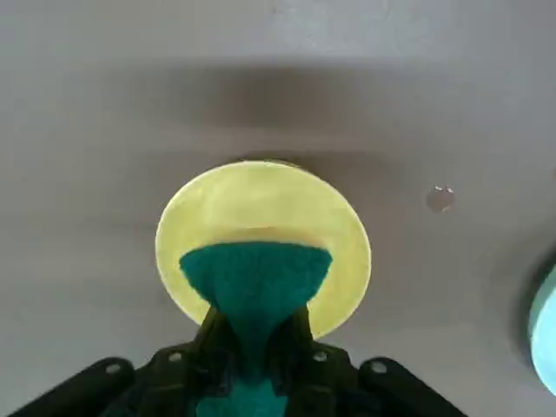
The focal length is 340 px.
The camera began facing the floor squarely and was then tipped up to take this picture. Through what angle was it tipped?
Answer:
24 degrees.
